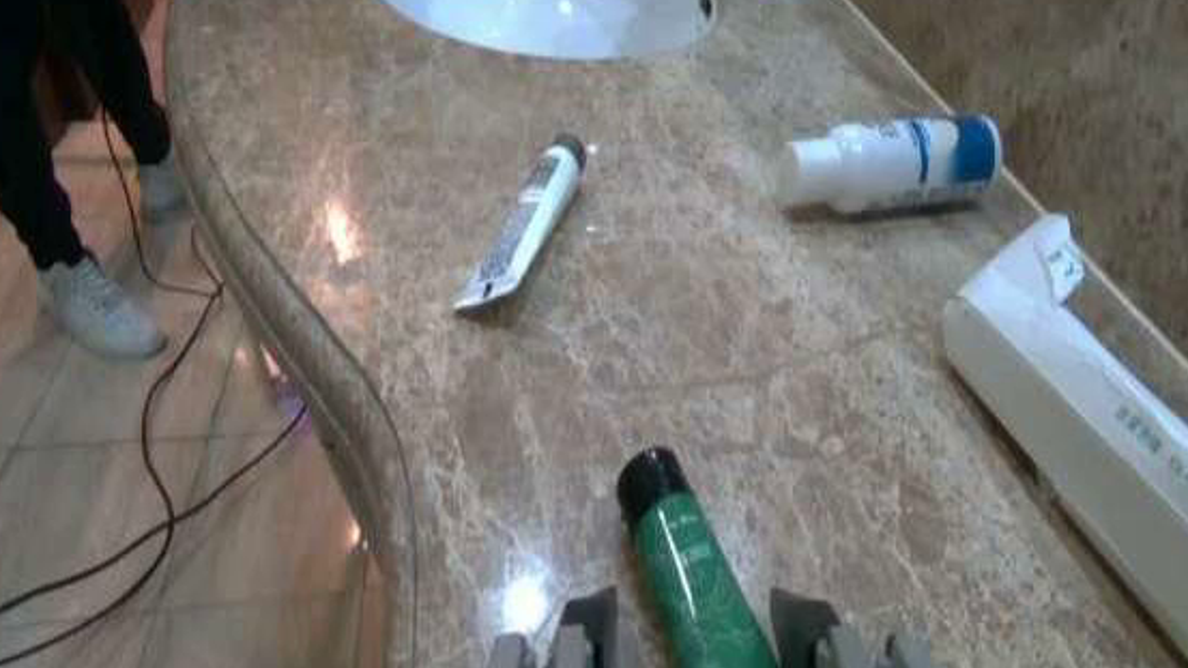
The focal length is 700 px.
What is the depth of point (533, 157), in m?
0.400
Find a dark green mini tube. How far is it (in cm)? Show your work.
Location: (684, 563)
Endpoints: (646, 599), (731, 568)
Apparent size = √((731 − 646)² + (599 − 568)²) = 90 px
Actual size ≈ 2.7 cm
Depth = focal length × actual size / apparent size = 700 × 2.7 / 90 = 21.0 cm
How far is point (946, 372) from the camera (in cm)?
32.4
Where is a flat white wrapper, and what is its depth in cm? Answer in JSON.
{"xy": [1118, 434], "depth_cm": 24.2}
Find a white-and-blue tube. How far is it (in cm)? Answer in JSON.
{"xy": [892, 160], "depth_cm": 38.9}
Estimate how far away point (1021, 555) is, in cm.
26.1
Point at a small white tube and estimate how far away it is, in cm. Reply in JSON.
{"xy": [523, 222], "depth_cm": 32.5}
